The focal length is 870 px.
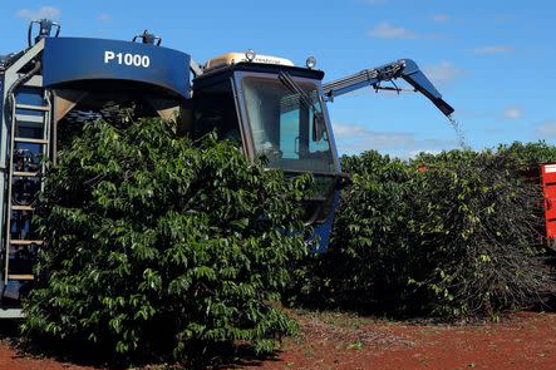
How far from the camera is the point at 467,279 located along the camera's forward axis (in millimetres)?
11336

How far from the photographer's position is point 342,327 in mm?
11038

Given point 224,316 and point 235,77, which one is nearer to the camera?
point 224,316

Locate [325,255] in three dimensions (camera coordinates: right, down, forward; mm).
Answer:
(725, 1061, 13185)

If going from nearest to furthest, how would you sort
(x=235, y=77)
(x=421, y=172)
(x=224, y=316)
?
(x=224, y=316) < (x=235, y=77) < (x=421, y=172)

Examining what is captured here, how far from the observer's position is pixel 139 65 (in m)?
10.7

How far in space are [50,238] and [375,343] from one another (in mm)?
3801

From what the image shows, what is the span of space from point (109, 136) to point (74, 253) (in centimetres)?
128

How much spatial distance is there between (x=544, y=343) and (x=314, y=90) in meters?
4.13

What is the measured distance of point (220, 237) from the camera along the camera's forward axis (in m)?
9.07

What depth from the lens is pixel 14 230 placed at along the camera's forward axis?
10127 mm

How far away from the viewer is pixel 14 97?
10.0 meters

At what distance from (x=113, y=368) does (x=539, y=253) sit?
6.21 metres

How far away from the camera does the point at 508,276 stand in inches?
446

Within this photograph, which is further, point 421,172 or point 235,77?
point 421,172

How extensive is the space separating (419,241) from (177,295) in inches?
167

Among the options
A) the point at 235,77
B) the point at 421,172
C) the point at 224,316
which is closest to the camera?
the point at 224,316

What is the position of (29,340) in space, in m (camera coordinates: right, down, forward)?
(-2.77, 1.73, 10.12)

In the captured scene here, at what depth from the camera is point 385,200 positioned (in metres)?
12.5

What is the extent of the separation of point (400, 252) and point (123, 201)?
4.74m

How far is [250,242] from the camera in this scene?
9.03 m

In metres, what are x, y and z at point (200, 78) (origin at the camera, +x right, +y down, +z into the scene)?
(-1.00, -1.38, 11.29)
